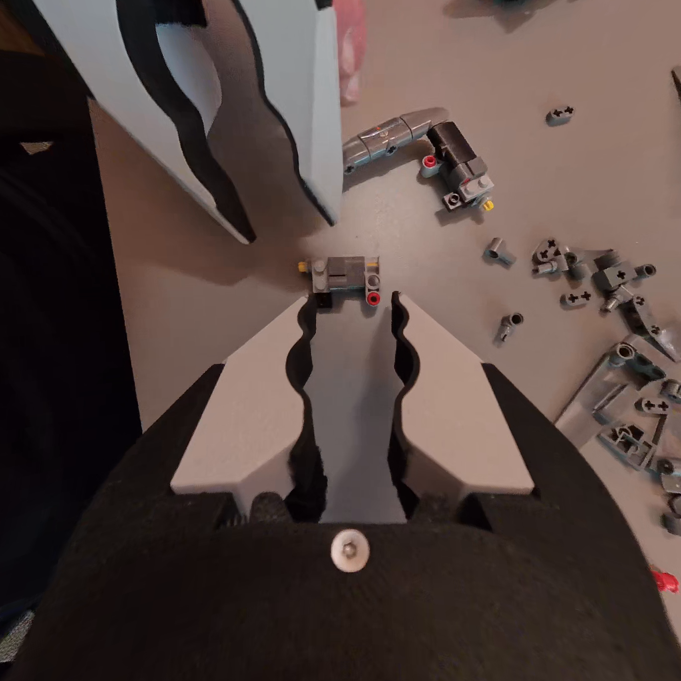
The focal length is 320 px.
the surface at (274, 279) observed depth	160 mm
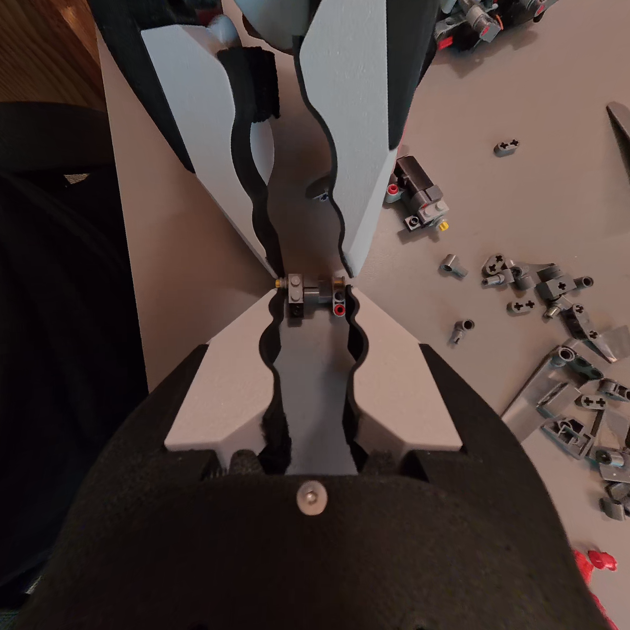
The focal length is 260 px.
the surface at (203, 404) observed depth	71 mm
